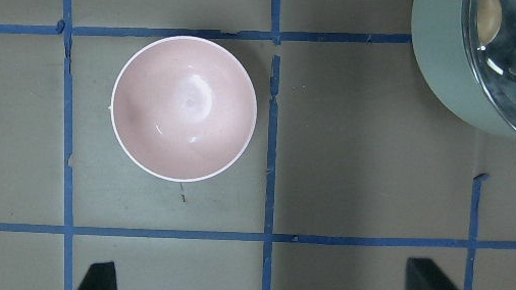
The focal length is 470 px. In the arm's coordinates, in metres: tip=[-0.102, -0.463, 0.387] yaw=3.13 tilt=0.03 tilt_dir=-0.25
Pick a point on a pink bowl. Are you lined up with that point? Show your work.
Pink bowl: pixel (183, 96)
Where the gripper would land: (244, 127)
Error right in the image ≈ -0.068 m
Error up in the image ≈ 0.028 m
Image right, in the arm's axes = (cos(yaw), sin(yaw)) = (cos(3.13), sin(3.13)) = (-1.000, 0.012)
Image up, in the arm's axes = (-sin(yaw), cos(yaw)) = (-0.012, -1.000)
Move = error right × image right + error up × image up = -0.068 × (-1.000, 0.012) + 0.028 × (-0.012, -1.000) = (0.068, -0.029) m
Target = tip + move = (-0.102, -0.463) + (0.068, -0.029) = (-0.034, -0.492) m
Distance to move = √(0.068² + (-0.029)²) = 0.074 m
Lined up (within 0.02 m)? 0.074 ≥ 0.02, so no
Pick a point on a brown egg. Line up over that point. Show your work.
Brown egg: pixel (488, 7)
Where the gripper would land: (244, 127)
Error right in the image ≈ 0.248 m
Error up in the image ≈ 0.122 m
Image right, in the arm's axes = (cos(yaw), sin(yaw)) = (cos(3.13), sin(3.13)) = (-1.000, 0.012)
Image up, in the arm's axes = (-sin(yaw), cos(yaw)) = (-0.012, -1.000)
Move = error right × image right + error up × image up = 0.248 × (-1.000, 0.012) + 0.122 × (-0.012, -1.000) = (-0.249, -0.119) m
Target = tip + move = (-0.102, -0.463) + (-0.249, -0.119) = (-0.351, -0.582) m
Distance to move = √((-0.249)² + (-0.119)²) = 0.276 m
Lined up already (within 0.02 m)? 0.276 ≥ 0.02, so no
